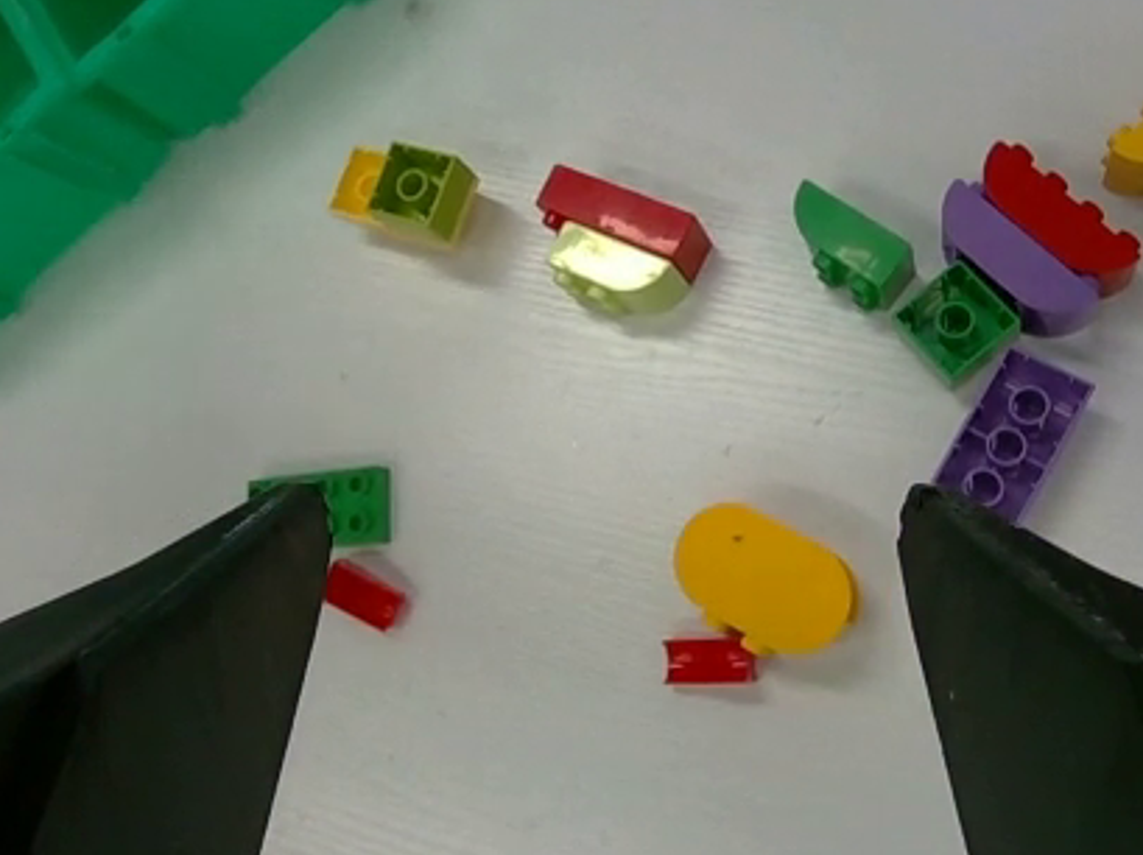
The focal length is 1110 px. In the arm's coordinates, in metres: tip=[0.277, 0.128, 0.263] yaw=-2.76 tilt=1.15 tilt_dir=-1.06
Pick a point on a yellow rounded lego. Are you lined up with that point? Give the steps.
Yellow rounded lego: pixel (764, 582)
Where the gripper would land, going straight down: (824, 598)
Gap right in the picture ≈ -0.019 m
Gap up in the picture ≈ 0.006 m
Picture right, in the arm's axes = (cos(yaw), sin(yaw)) = (cos(-2.76), sin(-2.76)) = (-0.928, -0.372)
Picture up, in the arm's axes = (-sin(yaw), cos(yaw)) = (0.372, -0.928)
Move = gap right · picture right + gap up · picture up = -0.019 · (-0.928, -0.372) + 0.006 · (0.372, -0.928) = (0.020, 0.001) m
Goal = tip + move = (0.277, 0.128) + (0.020, 0.001) = (0.297, 0.129) m
Length of the move = √(0.020² + 0.001²) = 0.02002 m
Lined up (within 0.02 m)? 0.02002 ≥ 0.02, so no
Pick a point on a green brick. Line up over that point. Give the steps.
Green brick: pixel (957, 322)
Where the gripper would land, going straight down: (824, 598)
Gap right in the picture ≈ 0.050 m
Gap up in the picture ≈ 0.096 m
Picture right, in the arm's axes = (cos(yaw), sin(yaw)) = (cos(-2.76), sin(-2.76)) = (-0.928, -0.372)
Picture up, in the arm's axes = (-sin(yaw), cos(yaw)) = (0.372, -0.928)
Move = gap right · picture right + gap up · picture up = 0.050 · (-0.928, -0.372) + 0.096 · (0.372, -0.928) = (-0.011, -0.108) m
Goal = tip + move = (0.277, 0.128) + (-0.011, -0.108) = (0.266, 0.020) m
Length of the move = √((-0.011)² + (-0.108)²) = 0.109 m
Lined up already (within 0.02 m)? 0.109 ≥ 0.02, so no
